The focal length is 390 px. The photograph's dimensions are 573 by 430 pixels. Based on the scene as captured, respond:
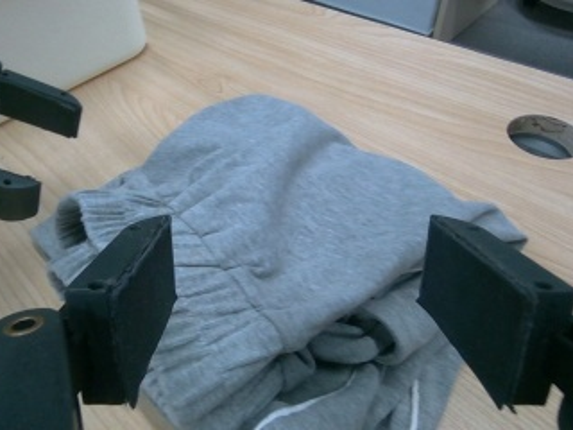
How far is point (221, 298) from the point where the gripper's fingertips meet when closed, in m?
0.06

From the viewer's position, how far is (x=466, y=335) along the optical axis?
0.09m

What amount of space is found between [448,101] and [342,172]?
0.547 feet

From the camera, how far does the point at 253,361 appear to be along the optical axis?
0.454 ft

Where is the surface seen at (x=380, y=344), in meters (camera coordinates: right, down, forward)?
(0.040, 0.055, 0.167)

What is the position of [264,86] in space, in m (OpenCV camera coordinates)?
(-0.020, -0.114, 0.344)

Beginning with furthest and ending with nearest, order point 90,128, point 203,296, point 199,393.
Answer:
point 90,128 → point 203,296 → point 199,393

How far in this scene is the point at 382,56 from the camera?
0.37 meters

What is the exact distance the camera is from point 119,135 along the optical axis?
31.1 cm

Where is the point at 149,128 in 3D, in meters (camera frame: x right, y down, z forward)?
(-0.113, -0.072, 0.314)

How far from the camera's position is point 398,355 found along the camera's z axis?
0.16m

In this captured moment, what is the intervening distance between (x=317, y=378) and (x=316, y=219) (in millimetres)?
72

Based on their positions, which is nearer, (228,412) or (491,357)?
(491,357)

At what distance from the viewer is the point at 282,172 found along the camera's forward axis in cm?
21.1

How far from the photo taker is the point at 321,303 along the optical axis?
15.2cm

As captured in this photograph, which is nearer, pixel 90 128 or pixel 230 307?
pixel 230 307

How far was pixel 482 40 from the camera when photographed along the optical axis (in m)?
1.53

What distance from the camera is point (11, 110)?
0.20 meters

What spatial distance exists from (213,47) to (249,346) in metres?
0.34

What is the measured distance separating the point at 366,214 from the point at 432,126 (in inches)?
5.81

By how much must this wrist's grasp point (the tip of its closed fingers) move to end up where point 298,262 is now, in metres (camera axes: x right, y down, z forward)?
(0.002, 0.015, 0.063)

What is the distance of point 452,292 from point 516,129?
272 mm

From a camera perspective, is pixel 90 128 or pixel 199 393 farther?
pixel 90 128

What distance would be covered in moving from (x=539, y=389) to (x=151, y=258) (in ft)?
0.26

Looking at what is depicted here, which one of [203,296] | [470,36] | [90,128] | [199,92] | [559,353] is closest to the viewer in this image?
[559,353]

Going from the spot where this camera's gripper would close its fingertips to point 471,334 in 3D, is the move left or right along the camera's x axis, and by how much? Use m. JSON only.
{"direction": "right", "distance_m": 0.036}

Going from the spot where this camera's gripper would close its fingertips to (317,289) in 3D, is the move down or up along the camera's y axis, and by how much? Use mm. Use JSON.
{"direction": "down", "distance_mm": 24}
